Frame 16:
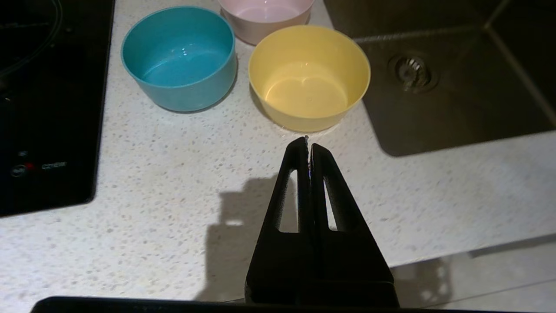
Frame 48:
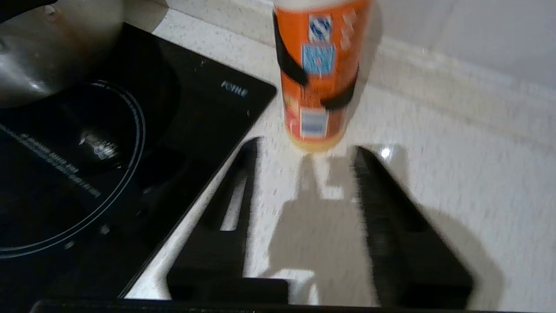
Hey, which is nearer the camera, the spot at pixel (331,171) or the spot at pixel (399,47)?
The spot at pixel (331,171)
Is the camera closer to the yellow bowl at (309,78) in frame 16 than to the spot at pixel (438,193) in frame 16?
No
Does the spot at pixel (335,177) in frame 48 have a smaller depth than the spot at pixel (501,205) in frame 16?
Yes
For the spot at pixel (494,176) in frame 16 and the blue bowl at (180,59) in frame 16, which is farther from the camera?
The blue bowl at (180,59) in frame 16
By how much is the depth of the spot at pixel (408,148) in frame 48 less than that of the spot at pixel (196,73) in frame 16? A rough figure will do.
0.09 m
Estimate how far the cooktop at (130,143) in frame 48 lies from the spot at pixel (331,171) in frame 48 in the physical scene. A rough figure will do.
About 0.18 m
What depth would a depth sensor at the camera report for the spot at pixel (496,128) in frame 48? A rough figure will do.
About 0.24 m
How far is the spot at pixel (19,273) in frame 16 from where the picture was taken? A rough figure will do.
About 0.24 m
